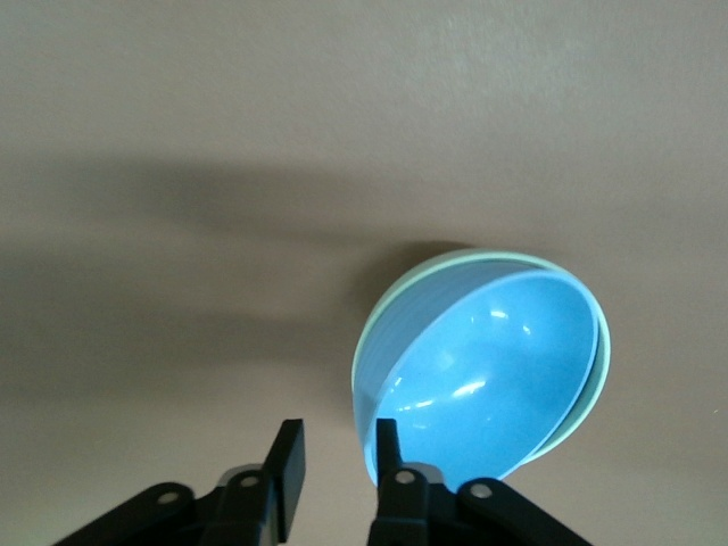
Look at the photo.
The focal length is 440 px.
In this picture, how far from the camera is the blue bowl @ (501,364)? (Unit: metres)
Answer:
0.258m from the camera.
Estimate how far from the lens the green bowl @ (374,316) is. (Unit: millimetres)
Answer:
Roughly 216mm from the viewpoint.
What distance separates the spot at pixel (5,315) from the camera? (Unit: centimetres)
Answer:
It's 25.8cm away.
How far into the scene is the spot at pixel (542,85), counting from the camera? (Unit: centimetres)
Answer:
Estimated at 22.6cm.
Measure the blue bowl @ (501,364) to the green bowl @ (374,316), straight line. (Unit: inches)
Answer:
3.6in or so.
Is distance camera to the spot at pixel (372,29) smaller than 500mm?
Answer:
Yes.
